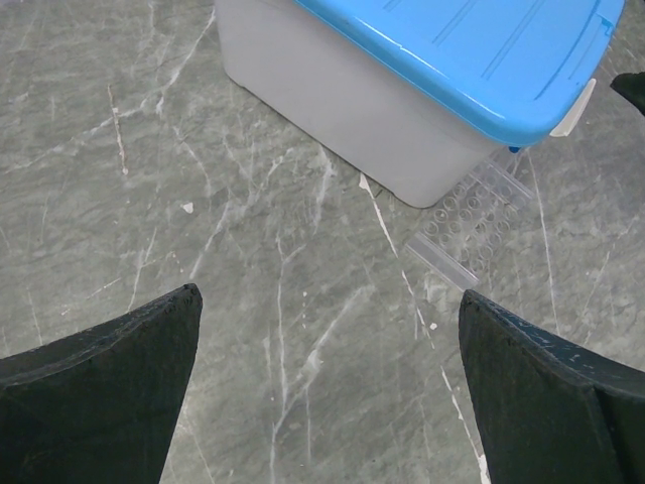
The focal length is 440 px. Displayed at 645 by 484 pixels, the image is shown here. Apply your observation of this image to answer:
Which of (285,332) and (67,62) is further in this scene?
(67,62)

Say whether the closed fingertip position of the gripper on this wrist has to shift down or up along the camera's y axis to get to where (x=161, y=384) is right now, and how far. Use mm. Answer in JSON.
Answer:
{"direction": "down", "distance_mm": 20}

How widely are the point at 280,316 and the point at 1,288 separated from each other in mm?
226

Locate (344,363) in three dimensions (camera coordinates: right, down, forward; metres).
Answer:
(0.020, 0.109, 0.388)

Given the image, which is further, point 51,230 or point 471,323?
point 51,230

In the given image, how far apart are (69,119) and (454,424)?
1.507 feet

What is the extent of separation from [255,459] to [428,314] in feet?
0.660

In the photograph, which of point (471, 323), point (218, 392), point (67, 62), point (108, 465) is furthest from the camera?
point (67, 62)

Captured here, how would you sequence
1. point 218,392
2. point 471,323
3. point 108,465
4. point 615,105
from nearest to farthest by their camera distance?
point 108,465 → point 471,323 → point 218,392 → point 615,105

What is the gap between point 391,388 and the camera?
1.270 ft

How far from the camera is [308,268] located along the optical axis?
1.362 ft

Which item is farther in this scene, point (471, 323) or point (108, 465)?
point (471, 323)

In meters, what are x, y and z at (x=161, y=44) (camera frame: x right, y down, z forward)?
(-0.173, -0.212, 0.477)

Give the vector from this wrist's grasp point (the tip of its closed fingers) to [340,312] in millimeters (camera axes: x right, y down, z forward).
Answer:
(14, 47, 256)

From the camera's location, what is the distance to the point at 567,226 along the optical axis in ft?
1.600

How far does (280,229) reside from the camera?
0.424 meters

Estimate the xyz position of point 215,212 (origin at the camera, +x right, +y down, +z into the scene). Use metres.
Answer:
(-0.101, -0.028, 0.419)

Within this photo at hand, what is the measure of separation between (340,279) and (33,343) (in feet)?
0.842

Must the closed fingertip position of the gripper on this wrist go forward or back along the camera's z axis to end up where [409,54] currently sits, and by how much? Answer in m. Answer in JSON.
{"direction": "forward", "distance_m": 0.135}

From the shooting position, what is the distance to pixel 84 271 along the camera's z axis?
379mm

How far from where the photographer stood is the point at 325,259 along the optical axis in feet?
1.382

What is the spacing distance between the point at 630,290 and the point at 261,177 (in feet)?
1.406

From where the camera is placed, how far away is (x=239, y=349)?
1.239ft

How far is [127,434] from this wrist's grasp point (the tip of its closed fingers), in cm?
7.2

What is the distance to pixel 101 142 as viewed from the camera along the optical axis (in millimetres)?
424

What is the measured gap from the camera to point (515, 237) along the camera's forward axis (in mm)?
469

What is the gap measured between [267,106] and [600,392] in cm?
45.3
